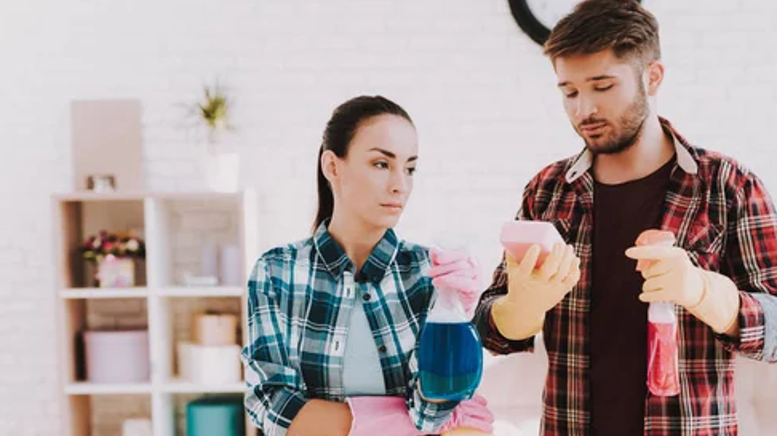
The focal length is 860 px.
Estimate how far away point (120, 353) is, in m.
3.30
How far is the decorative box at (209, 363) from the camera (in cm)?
329.3
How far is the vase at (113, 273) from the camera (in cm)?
328.9
